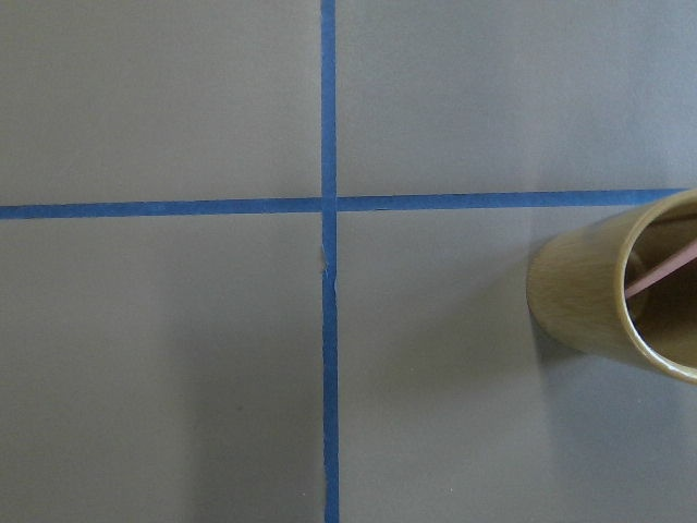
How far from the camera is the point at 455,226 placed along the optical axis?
13.49 inches

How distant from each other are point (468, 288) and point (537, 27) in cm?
18.5

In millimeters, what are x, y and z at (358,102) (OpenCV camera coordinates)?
(6, -109, 350)

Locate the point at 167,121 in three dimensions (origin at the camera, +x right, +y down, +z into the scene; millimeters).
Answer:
(-129, -98, 357)

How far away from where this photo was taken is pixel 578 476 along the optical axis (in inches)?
13.04

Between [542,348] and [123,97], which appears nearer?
[542,348]

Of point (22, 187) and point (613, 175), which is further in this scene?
point (22, 187)

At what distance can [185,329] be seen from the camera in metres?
0.350

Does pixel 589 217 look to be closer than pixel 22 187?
Yes

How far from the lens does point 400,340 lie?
34.1cm

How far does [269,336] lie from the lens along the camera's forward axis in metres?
0.346

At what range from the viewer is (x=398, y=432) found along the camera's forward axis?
13.34 inches

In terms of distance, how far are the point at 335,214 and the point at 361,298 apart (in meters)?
0.060

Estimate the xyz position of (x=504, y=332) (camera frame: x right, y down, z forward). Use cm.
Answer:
(10.4, 4.9, 33.8)

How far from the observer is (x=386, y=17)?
1.155ft

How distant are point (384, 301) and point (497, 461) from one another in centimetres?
12.9

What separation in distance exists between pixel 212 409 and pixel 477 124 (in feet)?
0.875

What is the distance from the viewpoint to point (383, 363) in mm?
341

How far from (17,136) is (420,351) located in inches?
12.82

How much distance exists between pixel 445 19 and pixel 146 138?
0.742 ft

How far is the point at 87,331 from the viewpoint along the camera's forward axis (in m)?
0.353
